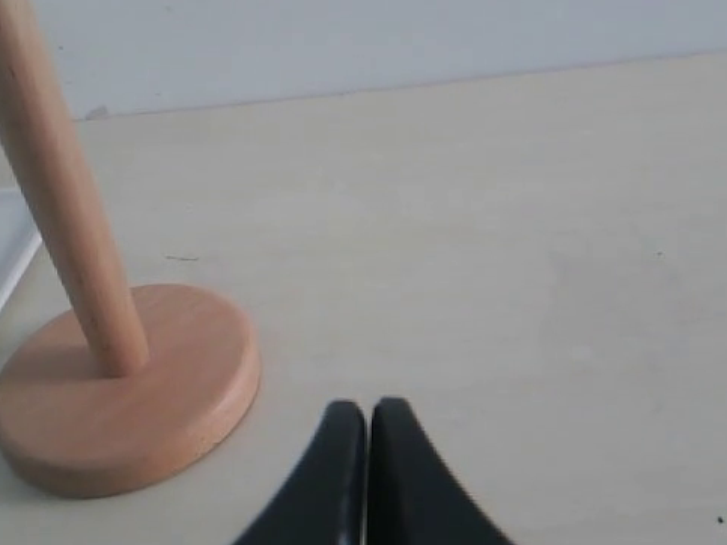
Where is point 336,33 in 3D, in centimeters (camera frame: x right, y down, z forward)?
(-2.3, -20.5, 63.4)

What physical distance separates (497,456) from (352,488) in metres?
0.25

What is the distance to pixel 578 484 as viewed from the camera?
31.2 cm

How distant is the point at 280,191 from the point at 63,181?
25.2cm

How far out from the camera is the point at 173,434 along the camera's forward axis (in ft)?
1.09

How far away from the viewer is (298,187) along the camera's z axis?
1.768 ft

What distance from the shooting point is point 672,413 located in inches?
13.27

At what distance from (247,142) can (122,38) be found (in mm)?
146

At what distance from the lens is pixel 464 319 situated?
40.3 centimetres

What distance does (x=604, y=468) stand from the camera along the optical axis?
1.040ft

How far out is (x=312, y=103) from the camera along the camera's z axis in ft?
2.16

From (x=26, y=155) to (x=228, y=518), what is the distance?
6.55 inches

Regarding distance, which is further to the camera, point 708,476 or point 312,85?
point 312,85

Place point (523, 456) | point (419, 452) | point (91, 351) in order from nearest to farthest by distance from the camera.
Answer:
1. point (419, 452)
2. point (523, 456)
3. point (91, 351)

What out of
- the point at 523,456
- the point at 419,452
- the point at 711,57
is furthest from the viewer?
the point at 711,57

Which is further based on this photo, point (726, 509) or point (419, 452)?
point (726, 509)

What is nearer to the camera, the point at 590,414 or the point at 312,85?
the point at 590,414

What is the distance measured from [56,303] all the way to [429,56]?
0.38 meters

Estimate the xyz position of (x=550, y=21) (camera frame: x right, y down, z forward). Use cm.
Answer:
(16.0, -21.4, 63.1)

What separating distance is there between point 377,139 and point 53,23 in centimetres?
29.0

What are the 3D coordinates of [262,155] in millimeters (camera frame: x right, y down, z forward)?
(-79, -92, 584)

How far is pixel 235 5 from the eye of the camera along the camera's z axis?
61.7 cm

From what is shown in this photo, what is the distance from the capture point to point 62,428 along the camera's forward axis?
33.9cm
